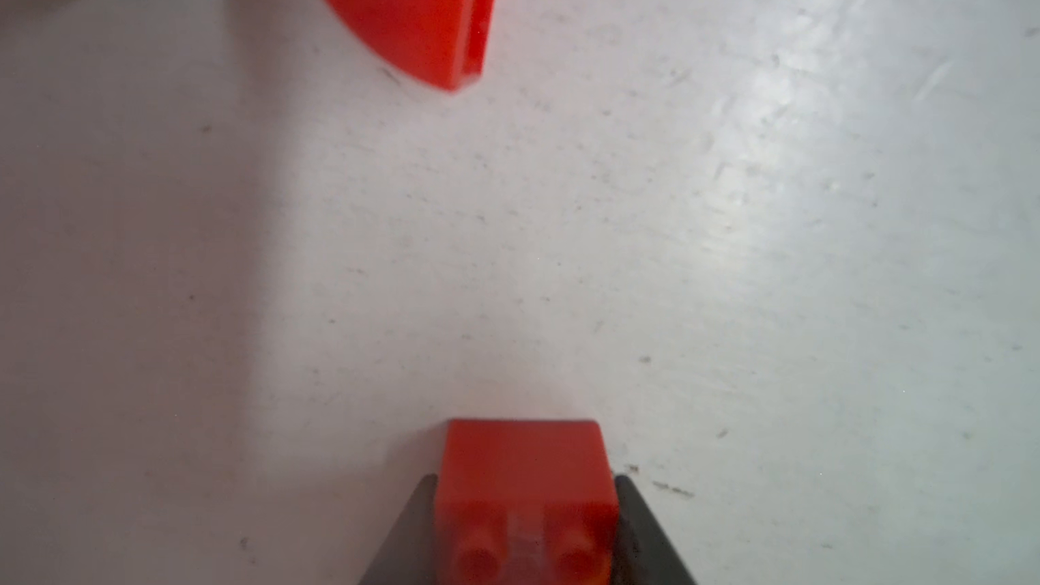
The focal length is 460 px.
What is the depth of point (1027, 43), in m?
0.074
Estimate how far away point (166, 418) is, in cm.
9.3
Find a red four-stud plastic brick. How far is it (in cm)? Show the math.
Pixel: (525, 490)
Endpoints: (436, 535), (613, 536)
Apparent size = √((613 - 436)² + (536 - 535)²) = 177 px
True size ≈ 3.0 cm
Depth = focal length × true size / apparent size = 460 × 3.0 / 177 = 7.8 cm
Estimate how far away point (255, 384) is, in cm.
9.1
